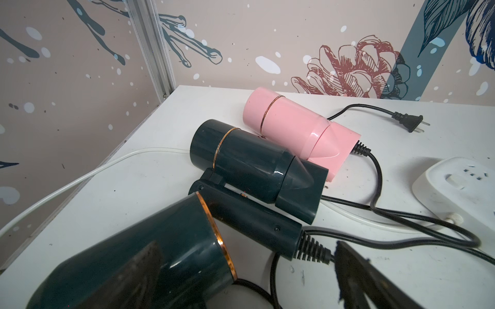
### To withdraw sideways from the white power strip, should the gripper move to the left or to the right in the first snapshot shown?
left

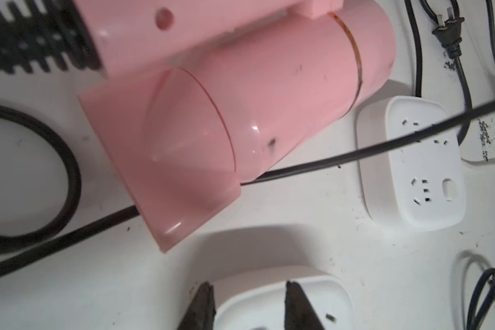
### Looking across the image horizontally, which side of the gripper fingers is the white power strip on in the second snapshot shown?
right

